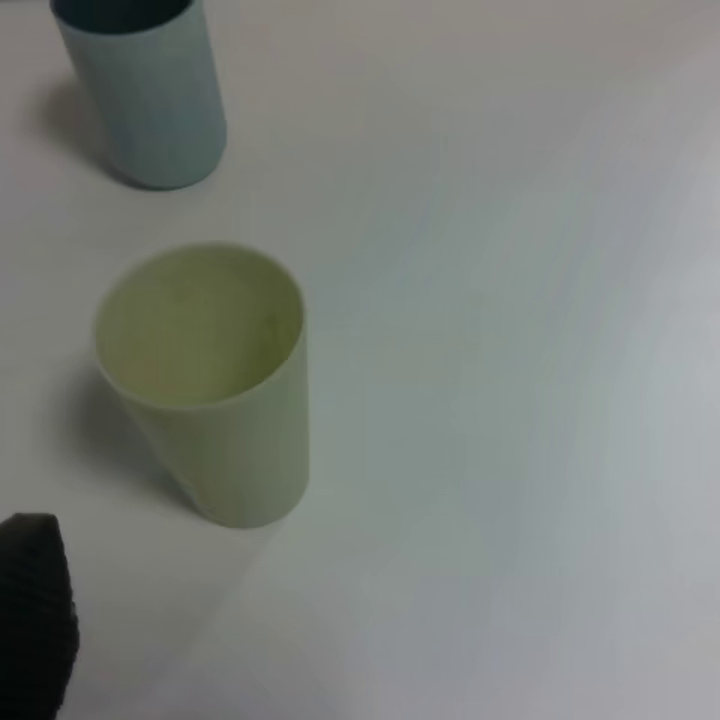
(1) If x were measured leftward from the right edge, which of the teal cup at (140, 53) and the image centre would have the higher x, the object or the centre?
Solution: the object
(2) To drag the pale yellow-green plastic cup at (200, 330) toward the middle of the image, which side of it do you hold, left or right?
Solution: right
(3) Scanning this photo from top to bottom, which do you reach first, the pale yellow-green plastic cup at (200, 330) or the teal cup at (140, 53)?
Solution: the teal cup
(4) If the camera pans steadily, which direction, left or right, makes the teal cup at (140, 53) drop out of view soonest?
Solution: right
